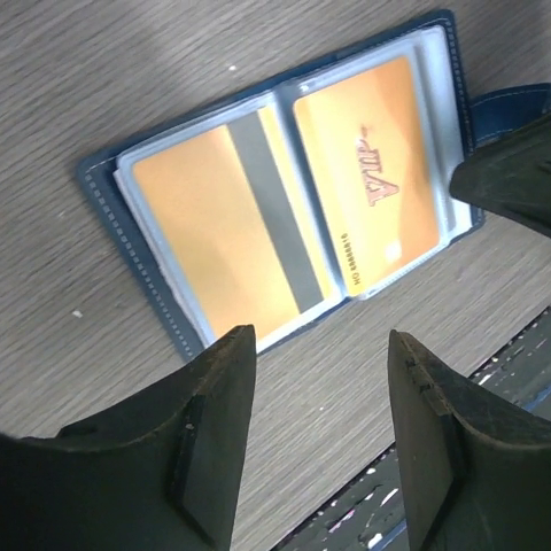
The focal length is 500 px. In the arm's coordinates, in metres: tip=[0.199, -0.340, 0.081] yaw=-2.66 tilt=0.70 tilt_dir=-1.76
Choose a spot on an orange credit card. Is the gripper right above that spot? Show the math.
Orange credit card: at (359, 126)
Going straight down, the gripper lands at: (252, 280)
Gap right in the image ≈ 0.045 m
Gap up in the image ≈ 0.058 m
Image right, in the arm's axes = (cos(yaw), sin(yaw)) = (cos(-2.66), sin(-2.66)) = (-0.886, -0.463)
Image up, in the arm's axes = (-sin(yaw), cos(yaw)) = (0.463, -0.886)
Move = gap right × image right + gap up × image up = 0.045 × (-0.886, -0.463) + 0.058 × (0.463, -0.886) = (-0.013, -0.072) m
Goal = tip + move = (0.199, -0.340) + (-0.013, -0.072) = (0.186, -0.412) m
Length of the move = √((-0.013)² + (-0.072)²) = 0.073 m
Lined up (within 0.02 m)? 0.073 ≥ 0.02, so no
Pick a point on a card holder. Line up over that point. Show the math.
Card holder: at (276, 206)
Going straight down, the gripper lands at: (252, 280)
Gap right in the image ≈ 0.010 m
Gap up in the image ≈ 0.030 m
Image right, in the arm's axes = (cos(yaw), sin(yaw)) = (cos(-2.66), sin(-2.66)) = (-0.886, -0.463)
Image up, in the arm's axes = (-sin(yaw), cos(yaw)) = (0.463, -0.886)
Move = gap right × image right + gap up × image up = 0.010 × (-0.886, -0.463) + 0.030 × (0.463, -0.886) = (0.005, -0.031) m
Goal = tip + move = (0.199, -0.340) + (0.005, -0.031) = (0.204, -0.371) m
Length of the move = √(0.005² + (-0.031)²) = 0.031 m
Lined up before the move (within 0.02 m)? 0.031 ≥ 0.02, so no
